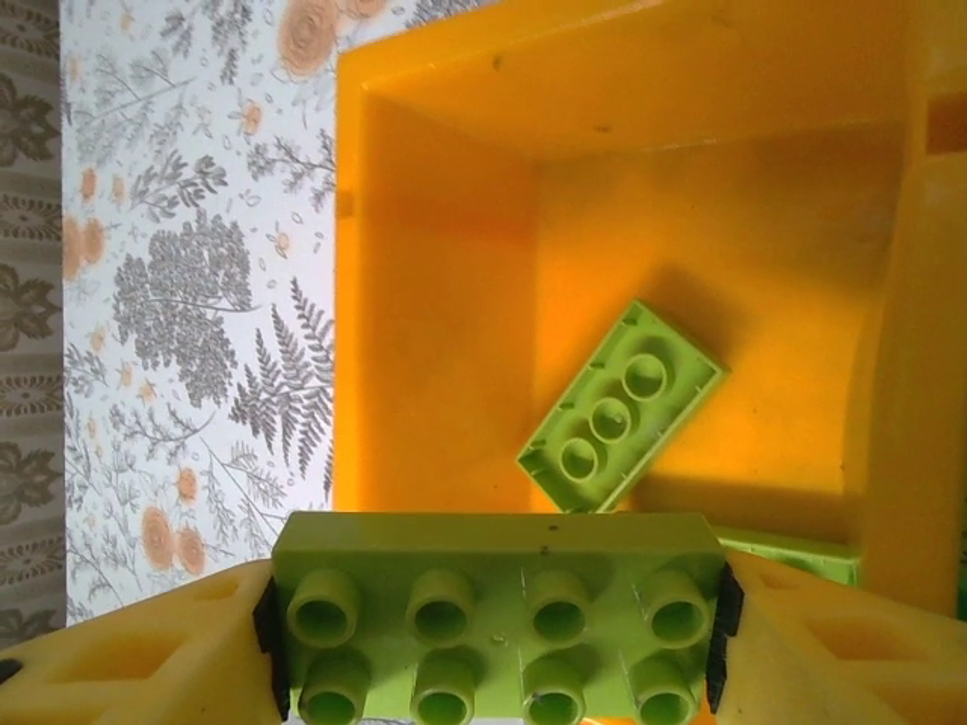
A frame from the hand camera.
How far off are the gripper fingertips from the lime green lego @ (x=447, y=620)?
About 0.5 in.
